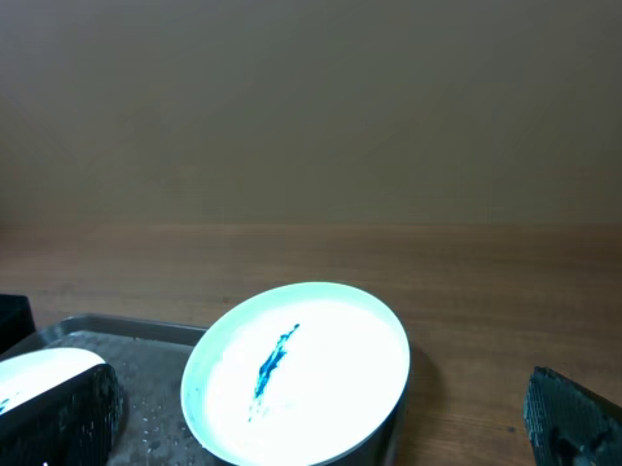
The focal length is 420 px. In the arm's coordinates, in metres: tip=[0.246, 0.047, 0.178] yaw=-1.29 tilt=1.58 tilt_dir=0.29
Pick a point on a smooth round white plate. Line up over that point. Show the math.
Smooth round white plate: at (13, 381)
Where the gripper would land: below the picture
Gap right in the picture ≈ -0.316 m
Gap up in the picture ≈ 0.222 m
Picture right, in the arm's axes = (cos(yaw), sin(yaw)) = (cos(-1.29), sin(-1.29)) = (0.277, -0.961)
Picture up, in the arm's axes = (-sin(yaw), cos(yaw)) = (0.961, 0.277)
Move = gap right * picture right + gap up * picture up = -0.316 * (0.277, -0.961) + 0.222 * (0.961, 0.277) = (0.126, 0.365) m
Target = tip + move = (0.246, 0.047) + (0.126, 0.365) = (0.372, 0.412) m
Distance to move = sqrt(0.126^2 + 0.365^2) = 0.386 m
Lined up before moving (within 0.02 m)? 0.386 >= 0.02, so no
